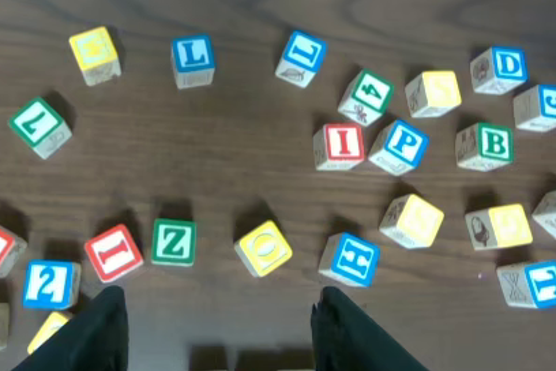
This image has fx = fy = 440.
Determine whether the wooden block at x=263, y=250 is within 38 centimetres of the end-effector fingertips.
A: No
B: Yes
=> B: Yes
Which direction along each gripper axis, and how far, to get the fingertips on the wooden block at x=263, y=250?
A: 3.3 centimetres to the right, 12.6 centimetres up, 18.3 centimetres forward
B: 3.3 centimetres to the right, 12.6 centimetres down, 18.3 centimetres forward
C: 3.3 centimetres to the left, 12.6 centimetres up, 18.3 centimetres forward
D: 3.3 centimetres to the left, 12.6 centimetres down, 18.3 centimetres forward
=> B: 3.3 centimetres to the right, 12.6 centimetres down, 18.3 centimetres forward
